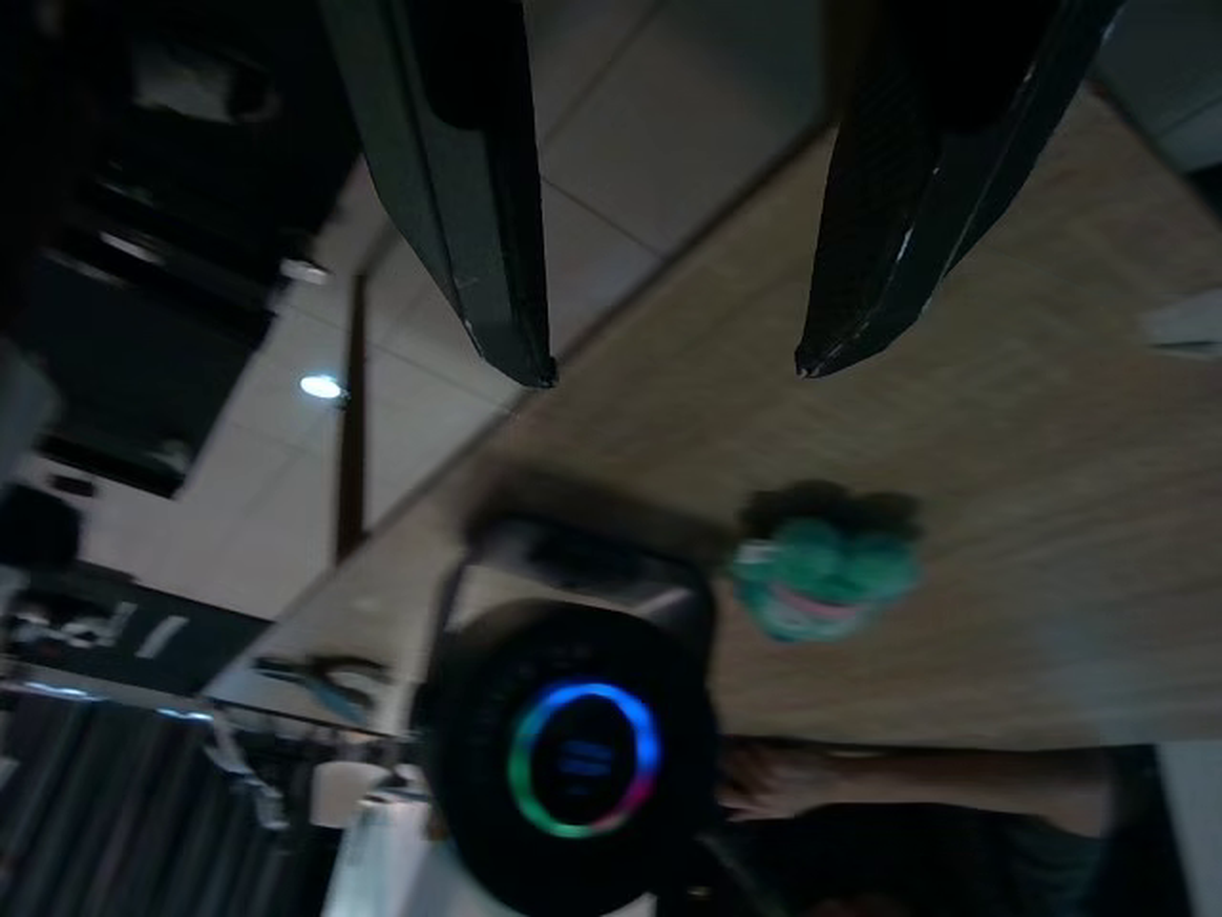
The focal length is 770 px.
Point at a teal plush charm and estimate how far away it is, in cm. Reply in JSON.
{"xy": [816, 581], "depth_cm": 30.5}
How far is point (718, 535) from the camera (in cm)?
34.6
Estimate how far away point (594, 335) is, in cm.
24.1
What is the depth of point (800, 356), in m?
0.111
